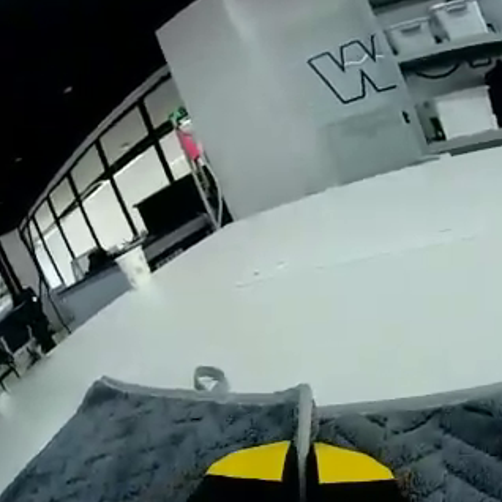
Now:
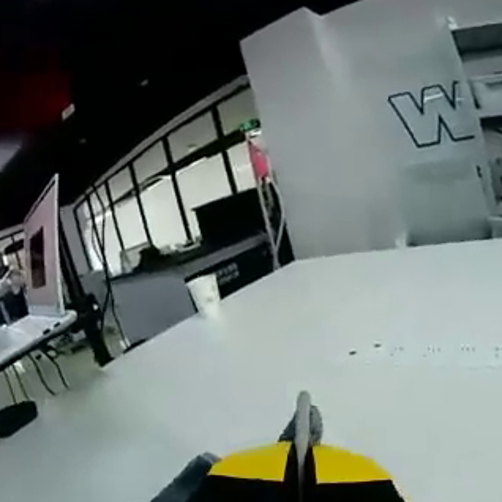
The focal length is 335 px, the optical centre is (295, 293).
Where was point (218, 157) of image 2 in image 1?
[151, 150]
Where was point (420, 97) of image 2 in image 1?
[340, 55]
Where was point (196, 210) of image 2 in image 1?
[138, 206]
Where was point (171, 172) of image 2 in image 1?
[109, 176]
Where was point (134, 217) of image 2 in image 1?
[80, 226]
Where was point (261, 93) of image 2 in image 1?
[181, 79]
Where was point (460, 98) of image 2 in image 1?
[379, 51]
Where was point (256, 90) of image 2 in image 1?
[176, 77]
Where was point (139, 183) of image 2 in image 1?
[80, 193]
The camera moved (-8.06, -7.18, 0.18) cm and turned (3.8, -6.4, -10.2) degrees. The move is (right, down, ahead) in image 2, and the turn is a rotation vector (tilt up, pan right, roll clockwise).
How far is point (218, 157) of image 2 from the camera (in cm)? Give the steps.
In image 1: (151, 150)
Lens distortion: too large to triangulate
Estimated depth ≈ 373.6 cm
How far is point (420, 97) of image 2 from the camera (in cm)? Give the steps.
In image 1: (340, 55)
Lens distortion: too large to triangulate
Estimated depth ≈ 211.0 cm
